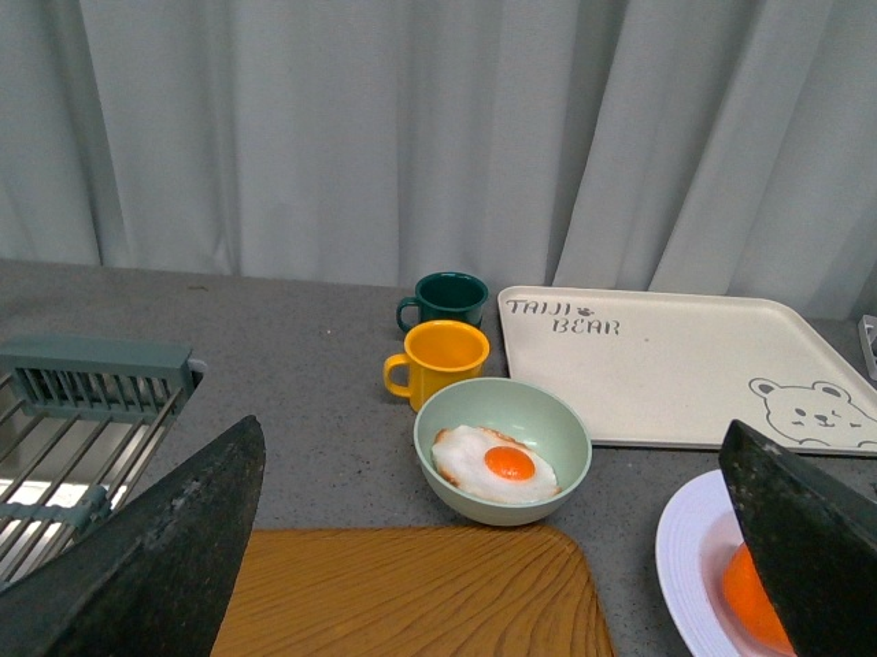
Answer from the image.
| axial distance tip to the plate at 699,530 | 186 millimeters |
| TCP line-up move for the plate at 699,530 | Right by 176 millimeters, down by 246 millimeters |
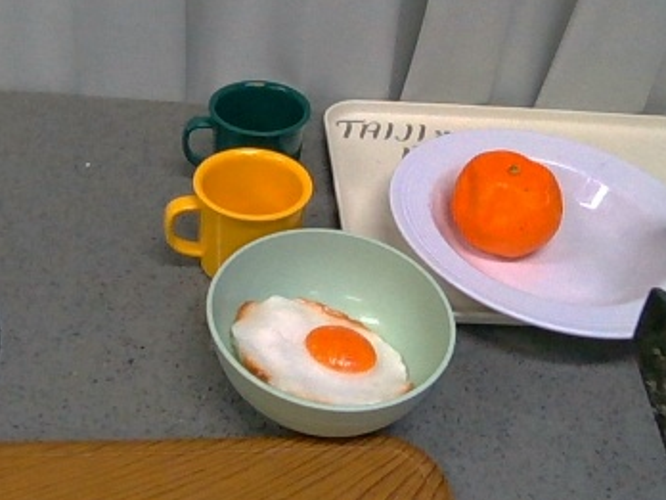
| axial distance tip to the orange at 506,204 | 354 millimeters |
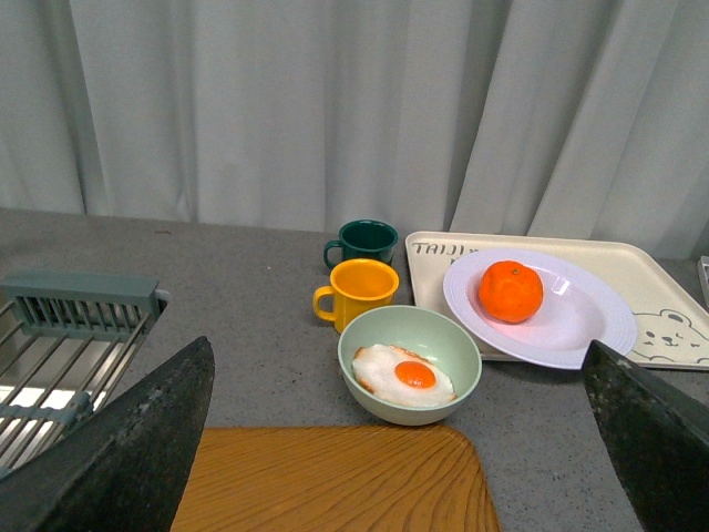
| axial distance tip to the orange at 511,290 | 354 millimeters |
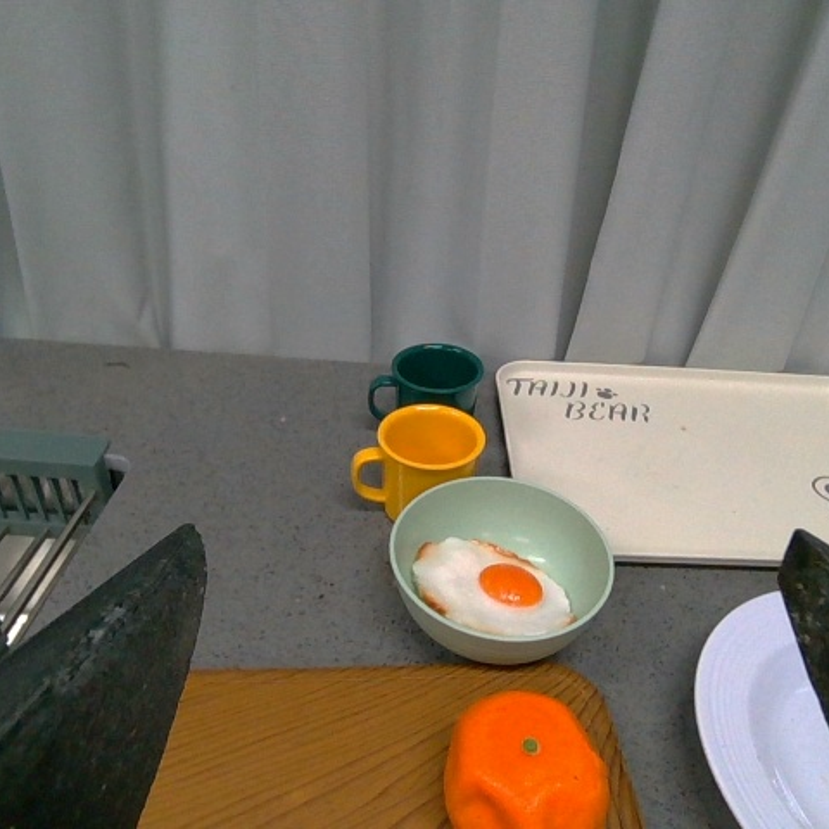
| axial distance tip to the plate at 764,733 | 153 millimeters |
